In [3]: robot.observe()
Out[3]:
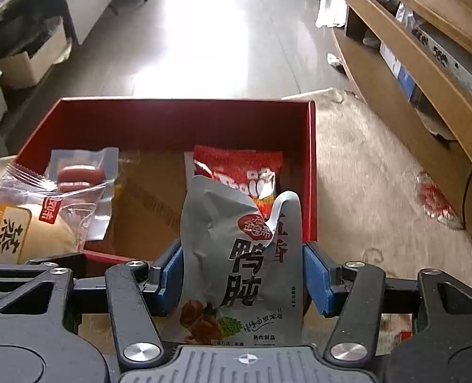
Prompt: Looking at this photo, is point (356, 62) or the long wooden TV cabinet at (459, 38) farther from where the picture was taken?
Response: point (356, 62)

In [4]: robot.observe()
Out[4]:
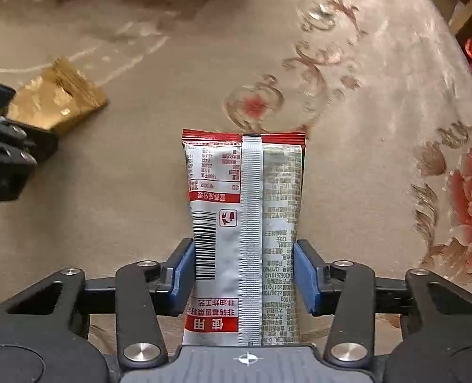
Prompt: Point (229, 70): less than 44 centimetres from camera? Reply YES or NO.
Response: YES

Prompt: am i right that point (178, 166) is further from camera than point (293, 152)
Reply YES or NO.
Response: YES

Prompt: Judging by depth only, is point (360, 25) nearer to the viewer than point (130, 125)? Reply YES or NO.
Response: NO

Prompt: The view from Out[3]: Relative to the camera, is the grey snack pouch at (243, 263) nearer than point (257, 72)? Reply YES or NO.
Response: YES

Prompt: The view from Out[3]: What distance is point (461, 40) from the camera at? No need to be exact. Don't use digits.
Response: thirty-three centimetres

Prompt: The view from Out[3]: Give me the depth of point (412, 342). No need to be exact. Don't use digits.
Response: six centimetres

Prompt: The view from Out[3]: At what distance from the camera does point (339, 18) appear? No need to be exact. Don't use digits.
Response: ninety centimetres

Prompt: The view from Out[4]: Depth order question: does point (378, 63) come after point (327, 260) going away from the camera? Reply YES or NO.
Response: YES

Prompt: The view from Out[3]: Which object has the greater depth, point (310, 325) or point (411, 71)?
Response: point (411, 71)

